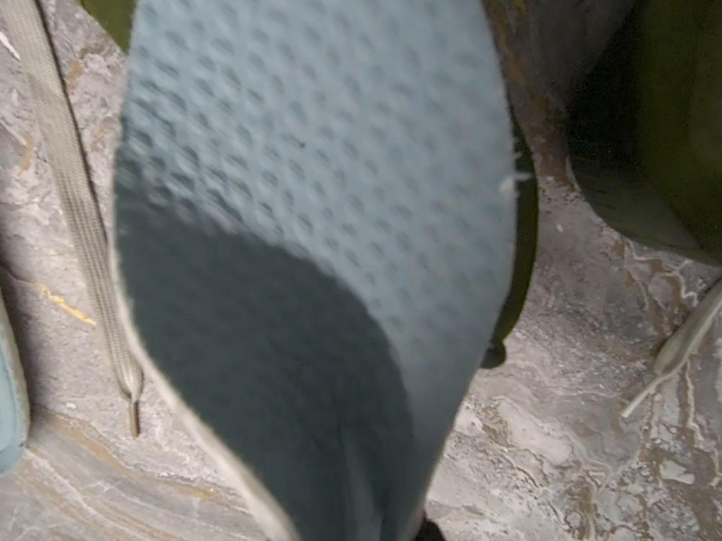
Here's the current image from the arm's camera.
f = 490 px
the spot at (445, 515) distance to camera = 9 in.
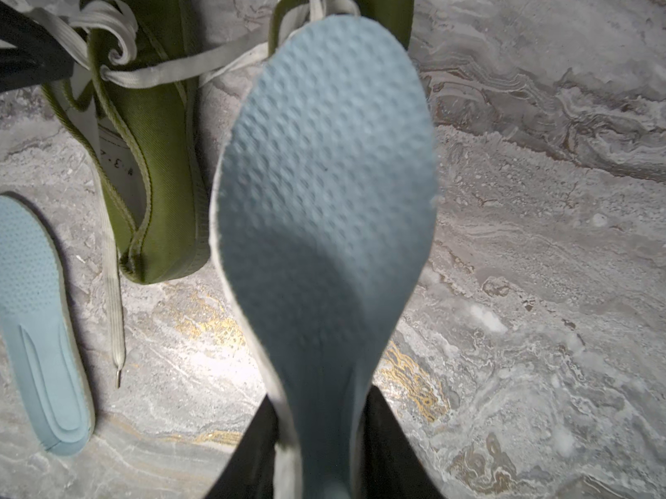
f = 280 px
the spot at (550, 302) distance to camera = 9 in.
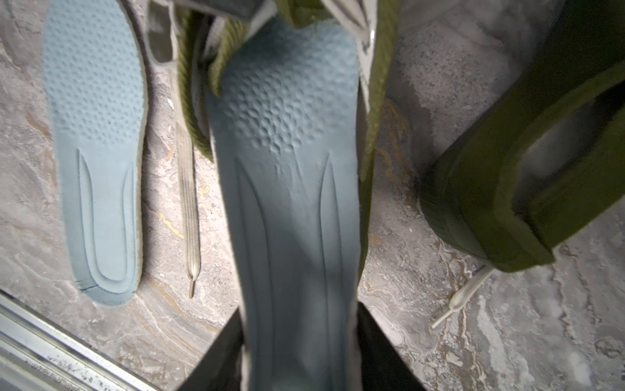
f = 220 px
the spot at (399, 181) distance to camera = 6 in.
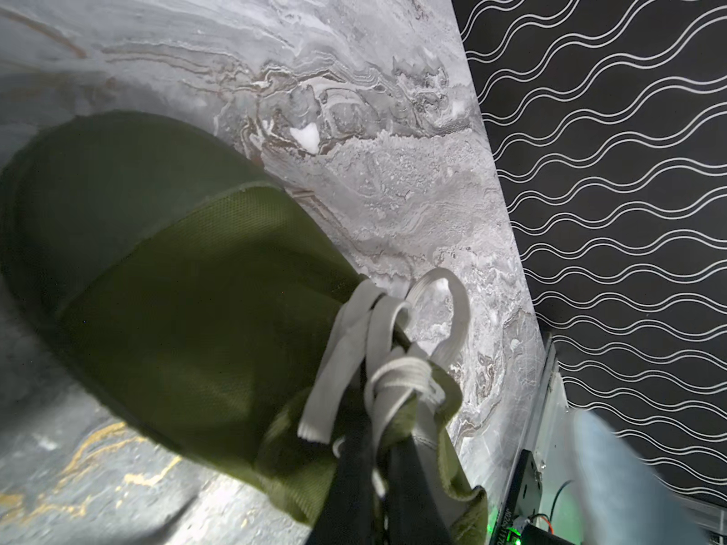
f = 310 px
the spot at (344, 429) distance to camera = 4 in.
